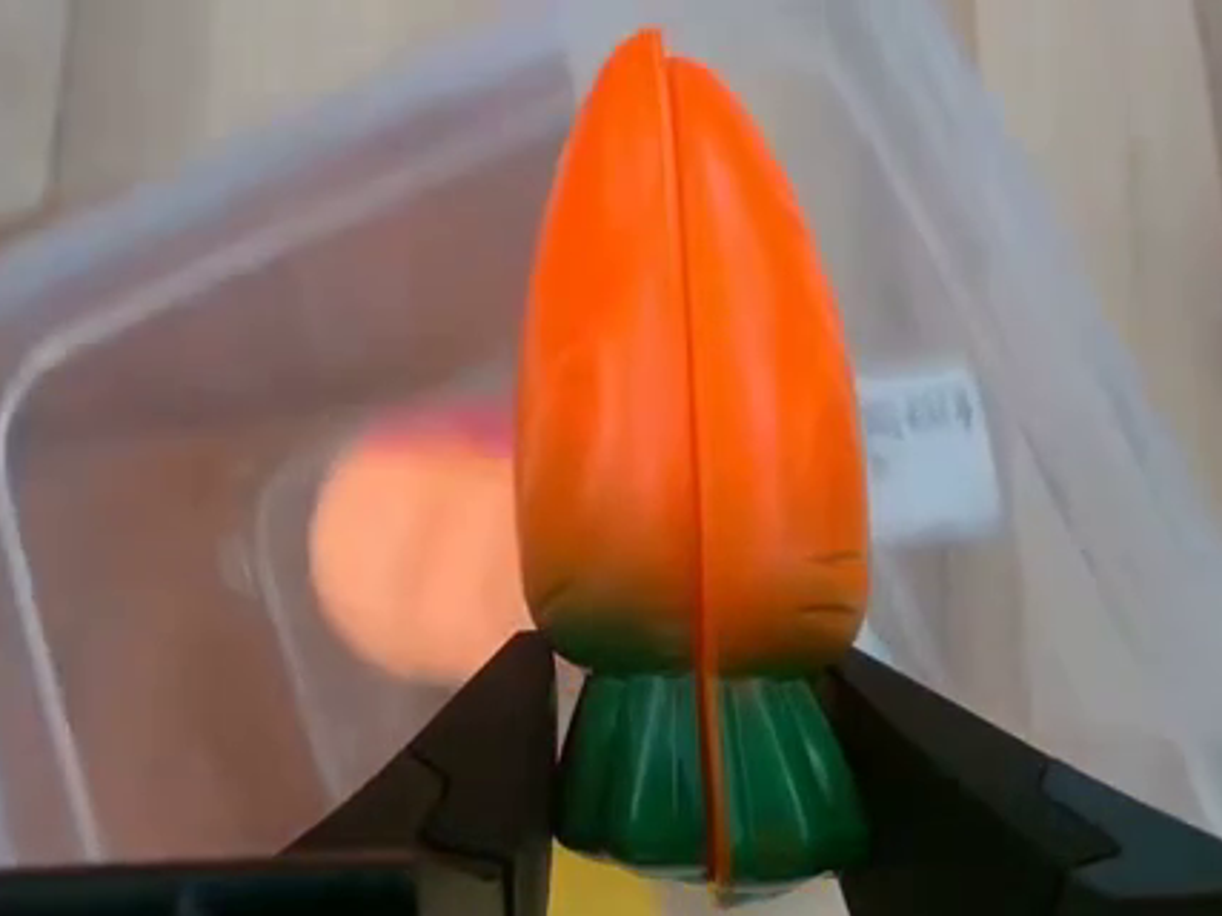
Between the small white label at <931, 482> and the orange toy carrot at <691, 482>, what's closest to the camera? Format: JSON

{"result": "orange toy carrot"}

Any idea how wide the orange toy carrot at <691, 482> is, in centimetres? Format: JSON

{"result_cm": 3.2}

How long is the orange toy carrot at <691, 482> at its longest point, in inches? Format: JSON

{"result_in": 3.2}

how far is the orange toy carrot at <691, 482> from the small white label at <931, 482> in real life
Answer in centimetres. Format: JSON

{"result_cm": 12.0}

